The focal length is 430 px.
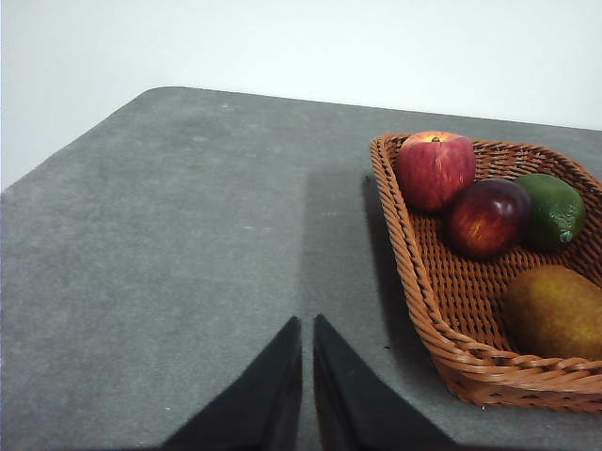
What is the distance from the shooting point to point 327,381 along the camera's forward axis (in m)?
0.093

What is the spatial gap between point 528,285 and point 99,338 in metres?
0.263

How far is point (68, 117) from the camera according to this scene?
2.390 feet

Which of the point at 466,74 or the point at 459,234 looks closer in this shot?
the point at 459,234

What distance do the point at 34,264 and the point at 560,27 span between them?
739 millimetres

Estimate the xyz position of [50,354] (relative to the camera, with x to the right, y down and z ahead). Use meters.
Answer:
(-0.148, 0.074, 0.246)

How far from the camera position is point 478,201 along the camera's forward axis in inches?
12.76

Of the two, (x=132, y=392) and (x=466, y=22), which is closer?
(x=132, y=392)

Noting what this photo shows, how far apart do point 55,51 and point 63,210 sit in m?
0.437

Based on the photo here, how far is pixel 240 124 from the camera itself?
1.940ft

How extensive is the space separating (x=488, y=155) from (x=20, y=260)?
41.9 centimetres

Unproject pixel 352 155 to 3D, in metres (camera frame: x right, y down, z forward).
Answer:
(0.055, -0.088, 0.534)

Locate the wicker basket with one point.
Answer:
(442, 320)

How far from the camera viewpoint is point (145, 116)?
0.587m

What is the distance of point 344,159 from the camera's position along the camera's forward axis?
0.523m

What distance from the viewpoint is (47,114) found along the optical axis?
0.724m

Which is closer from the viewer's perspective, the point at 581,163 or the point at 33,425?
the point at 33,425

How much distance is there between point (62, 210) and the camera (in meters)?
0.371
